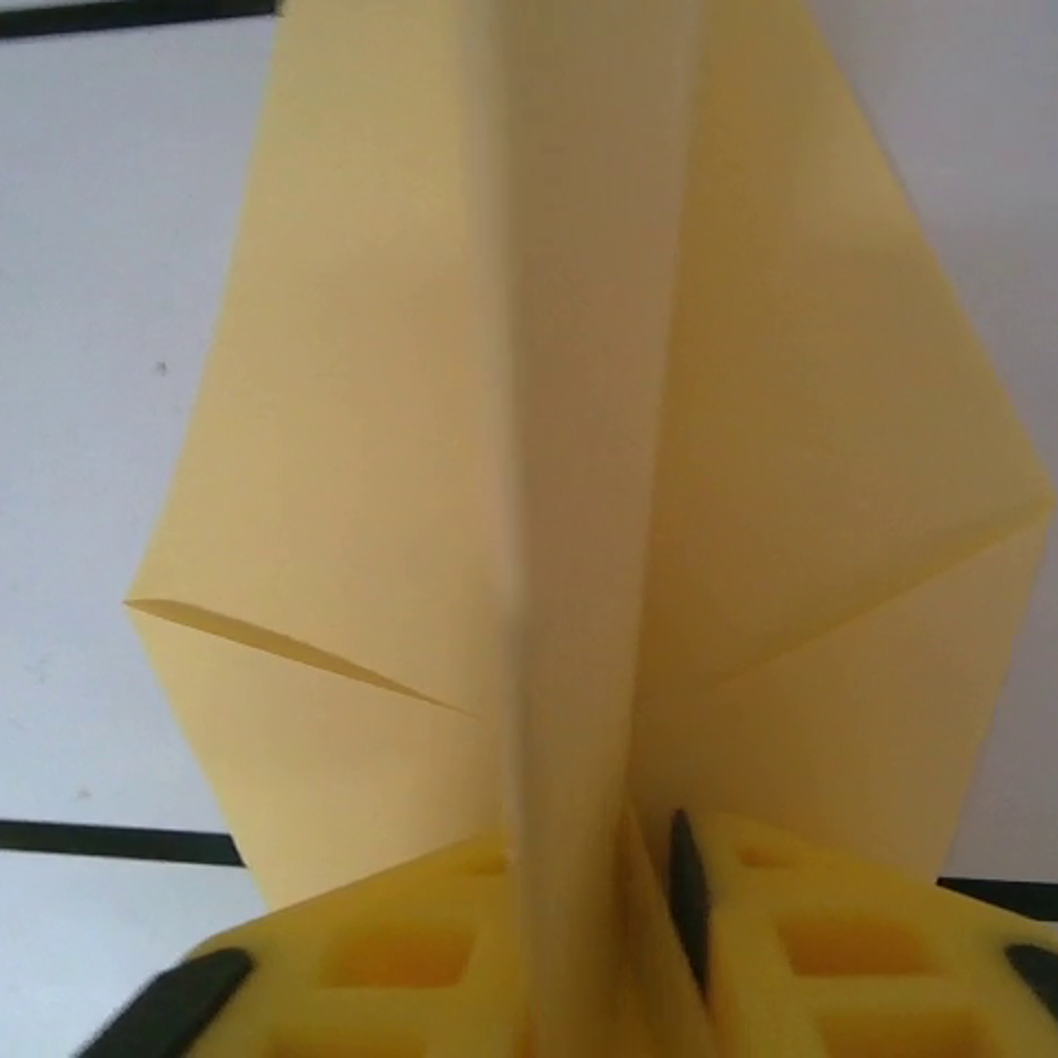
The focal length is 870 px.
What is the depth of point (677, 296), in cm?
8.9
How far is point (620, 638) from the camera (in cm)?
9.0
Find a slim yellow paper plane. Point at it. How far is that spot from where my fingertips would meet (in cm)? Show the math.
Where the fingertips would meet: pixel (624, 859), depth ≈ 9.3 cm
Slim yellow paper plane: pixel (613, 483), depth ≈ 8.9 cm
Ahead = object depth - fingertip depth = 8.9 - 9.3 = -0.4 cm
Right of the fingertips ≈ -0.1 cm
Down from the fingertips ≈ -4.0 cm
Straight-line distance = sqrt(ahead^2 + right^2 + down^2) = sqrt((-0.4)^2 + (-0.1)^2 + (-4.0)^2) = 4.0 cm
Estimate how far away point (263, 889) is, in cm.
10.2
